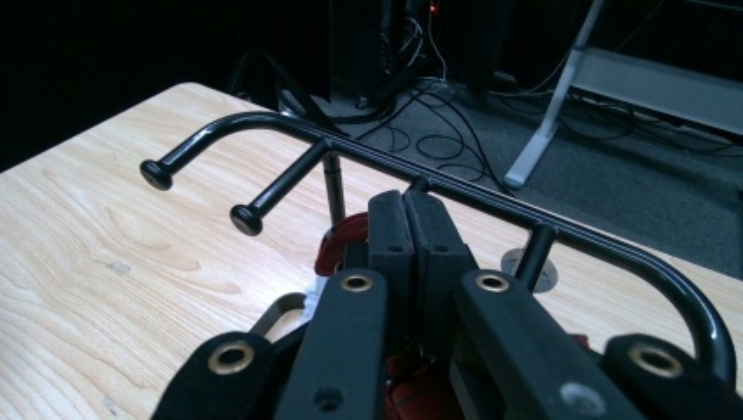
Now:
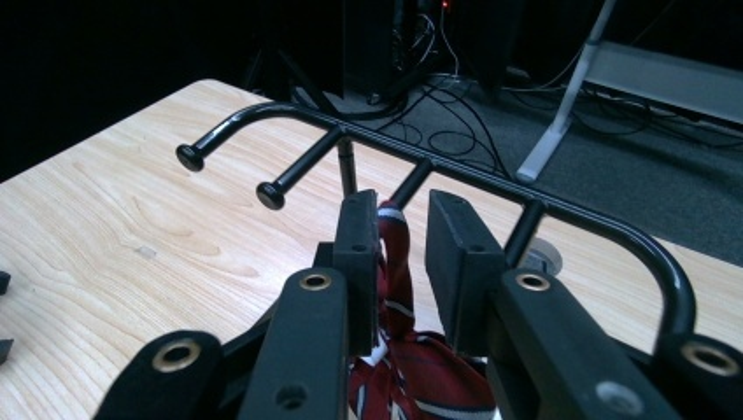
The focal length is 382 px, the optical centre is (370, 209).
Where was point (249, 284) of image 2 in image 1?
[230, 301]
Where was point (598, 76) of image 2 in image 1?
[584, 81]
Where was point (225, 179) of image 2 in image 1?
[205, 188]
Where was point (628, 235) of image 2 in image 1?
[644, 264]
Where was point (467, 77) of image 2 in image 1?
[454, 81]
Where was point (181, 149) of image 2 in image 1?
[145, 165]
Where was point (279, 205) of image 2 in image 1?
[256, 229]
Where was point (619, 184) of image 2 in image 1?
[605, 189]
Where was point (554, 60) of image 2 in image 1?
[541, 65]
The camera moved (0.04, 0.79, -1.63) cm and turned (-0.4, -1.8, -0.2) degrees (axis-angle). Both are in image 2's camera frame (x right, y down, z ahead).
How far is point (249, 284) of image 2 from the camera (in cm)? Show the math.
Match in image 1: (230, 301)
Lens distortion: small
Corrected for the turn = (230, 301) rotated by (0.4, 1.8, 0.2) degrees = (243, 297)
Shift in y = 297 − 284 = 13 px
Pixels from centre = 297 − 209 = 88 px
Depth = (focal length × move down − pixels from centre × move ahead) / shift = (382 × 0.79 − 88 × (-1.63)) / 13 = (301.78 − (-143.44)) / 13 = 445.22 / 13 = 34.2 cm
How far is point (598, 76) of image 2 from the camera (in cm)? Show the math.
Match in image 1: (584, 81)
Lens distortion: small
Corrected for the turn = (584, 81) rotated by (0.4, 1.8, 0.2) degrees = (601, 76)
Shift in x = 601 − 598 = 3 px, too small to triangulate
Depth by eye ≈ 133.4 cm
